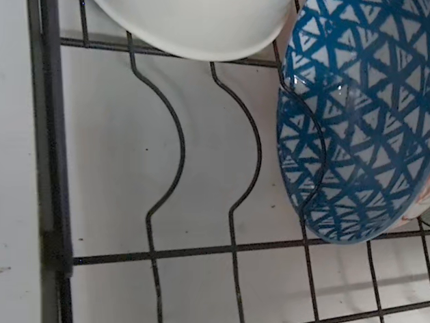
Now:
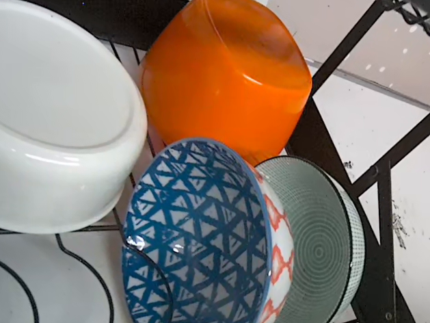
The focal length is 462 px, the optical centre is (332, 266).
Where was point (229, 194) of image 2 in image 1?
[407, 28]
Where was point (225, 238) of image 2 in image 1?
[396, 90]
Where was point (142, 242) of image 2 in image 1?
[300, 85]
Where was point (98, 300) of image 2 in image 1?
[247, 146]
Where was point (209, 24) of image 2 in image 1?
out of view
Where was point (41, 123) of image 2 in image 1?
out of view
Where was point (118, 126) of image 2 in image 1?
out of view
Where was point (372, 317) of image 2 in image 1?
out of view
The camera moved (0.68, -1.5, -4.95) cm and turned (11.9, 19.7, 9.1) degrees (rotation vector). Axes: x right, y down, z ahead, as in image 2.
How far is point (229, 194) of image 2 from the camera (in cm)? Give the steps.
Same point in image 1: (407, 28)
Lens distortion: small, but non-square pixels can throw off triangulation
Depth by eye: about 27.9 cm
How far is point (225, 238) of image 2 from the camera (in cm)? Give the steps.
Same point in image 1: (396, 90)
Lens distortion: small, but non-square pixels can throw off triangulation
Depth by eye: about 29.1 cm
